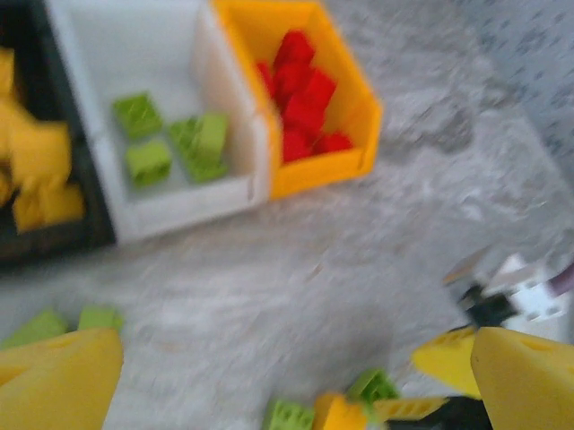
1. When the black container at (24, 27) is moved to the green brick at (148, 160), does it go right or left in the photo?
right
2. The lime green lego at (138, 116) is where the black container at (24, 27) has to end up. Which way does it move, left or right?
right
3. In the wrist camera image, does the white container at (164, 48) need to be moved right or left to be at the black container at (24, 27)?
left
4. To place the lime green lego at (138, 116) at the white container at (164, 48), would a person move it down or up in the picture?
up
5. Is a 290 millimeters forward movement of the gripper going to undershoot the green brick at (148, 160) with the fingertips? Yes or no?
No
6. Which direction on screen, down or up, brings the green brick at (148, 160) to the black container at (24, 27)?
up
